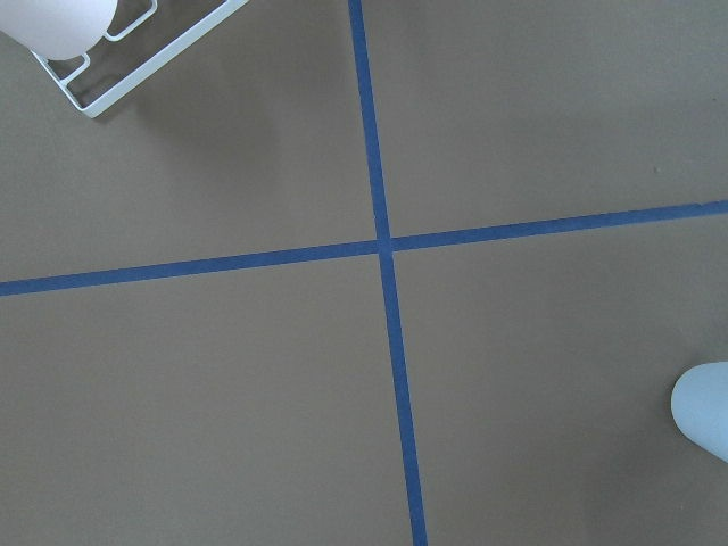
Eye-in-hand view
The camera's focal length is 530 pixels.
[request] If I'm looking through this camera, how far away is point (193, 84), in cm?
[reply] 39.4cm
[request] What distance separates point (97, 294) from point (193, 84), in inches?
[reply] 6.7in
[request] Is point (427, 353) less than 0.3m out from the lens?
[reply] no
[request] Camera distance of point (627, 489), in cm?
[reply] 37.2cm
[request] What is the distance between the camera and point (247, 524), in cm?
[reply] 37.1cm
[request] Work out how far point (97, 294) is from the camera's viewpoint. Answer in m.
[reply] 0.383m
